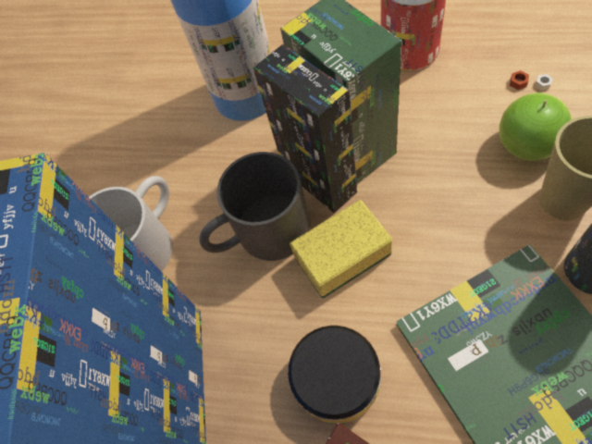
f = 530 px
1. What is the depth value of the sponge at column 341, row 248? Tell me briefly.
Around 532 mm.
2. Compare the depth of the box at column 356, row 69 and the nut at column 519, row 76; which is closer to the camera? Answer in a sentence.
The closer one is the box.
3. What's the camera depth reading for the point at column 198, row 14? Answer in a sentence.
It's roughly 525 mm from the lens.
